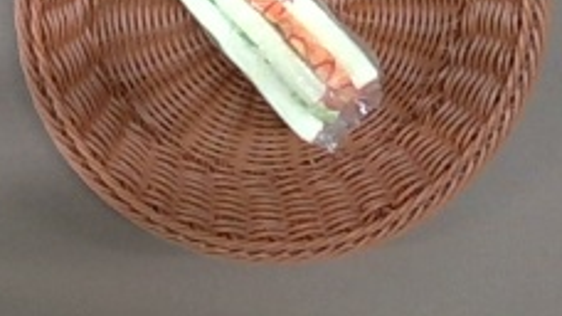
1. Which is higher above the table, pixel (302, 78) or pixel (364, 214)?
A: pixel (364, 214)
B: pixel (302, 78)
B
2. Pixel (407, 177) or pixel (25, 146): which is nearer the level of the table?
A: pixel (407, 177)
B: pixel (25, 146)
B
